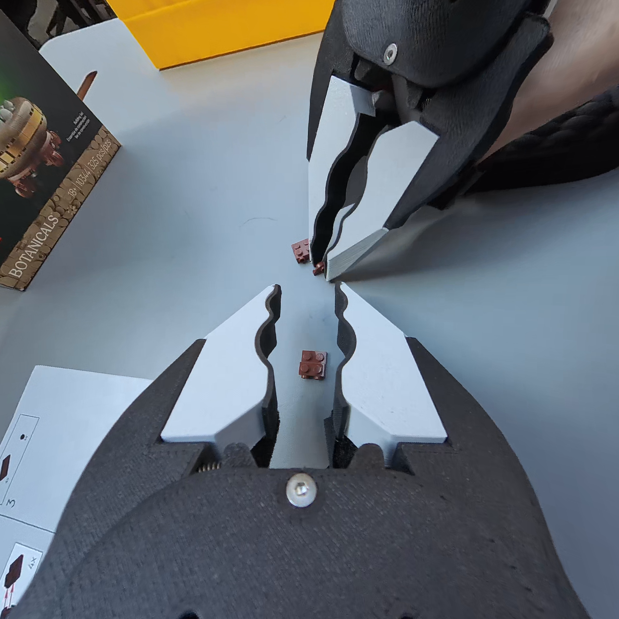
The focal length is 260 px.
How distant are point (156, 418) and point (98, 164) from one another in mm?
340

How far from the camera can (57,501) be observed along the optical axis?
0.547ft

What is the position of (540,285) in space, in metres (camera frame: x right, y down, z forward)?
(0.139, -0.014, 0.156)

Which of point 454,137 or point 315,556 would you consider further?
point 454,137

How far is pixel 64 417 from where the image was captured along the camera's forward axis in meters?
0.188

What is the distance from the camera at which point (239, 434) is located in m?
0.067

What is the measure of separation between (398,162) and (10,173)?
1.031ft

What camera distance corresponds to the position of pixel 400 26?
9.4 cm

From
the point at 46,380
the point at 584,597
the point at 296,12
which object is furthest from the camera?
the point at 296,12

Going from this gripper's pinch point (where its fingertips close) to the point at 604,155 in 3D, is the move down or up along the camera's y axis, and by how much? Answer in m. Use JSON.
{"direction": "up", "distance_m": 0.082}

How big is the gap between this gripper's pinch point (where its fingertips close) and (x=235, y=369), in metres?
0.082

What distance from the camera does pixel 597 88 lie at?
4.01 inches

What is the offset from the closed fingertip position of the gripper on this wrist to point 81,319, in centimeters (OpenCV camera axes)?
(-19.1, 2.3, 6.6)

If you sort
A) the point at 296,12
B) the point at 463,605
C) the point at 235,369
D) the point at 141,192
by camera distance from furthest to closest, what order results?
the point at 296,12
the point at 141,192
the point at 235,369
the point at 463,605

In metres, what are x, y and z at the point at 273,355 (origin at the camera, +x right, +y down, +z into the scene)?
(-0.024, 0.031, 0.174)

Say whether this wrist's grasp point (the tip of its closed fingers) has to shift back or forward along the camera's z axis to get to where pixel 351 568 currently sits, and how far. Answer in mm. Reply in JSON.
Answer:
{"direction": "back", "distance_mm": 112}

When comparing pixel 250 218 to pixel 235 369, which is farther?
pixel 250 218

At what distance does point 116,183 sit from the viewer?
0.276 m

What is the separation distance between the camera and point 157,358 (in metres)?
0.191

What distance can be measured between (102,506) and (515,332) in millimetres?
189

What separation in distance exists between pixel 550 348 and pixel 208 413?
177mm

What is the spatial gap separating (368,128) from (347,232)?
0.163ft

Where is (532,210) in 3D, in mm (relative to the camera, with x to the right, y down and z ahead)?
(149, -67, 174)

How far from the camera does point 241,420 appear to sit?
0.220ft

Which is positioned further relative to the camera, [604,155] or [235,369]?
[604,155]

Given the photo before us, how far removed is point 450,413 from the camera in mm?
68

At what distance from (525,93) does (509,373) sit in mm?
130
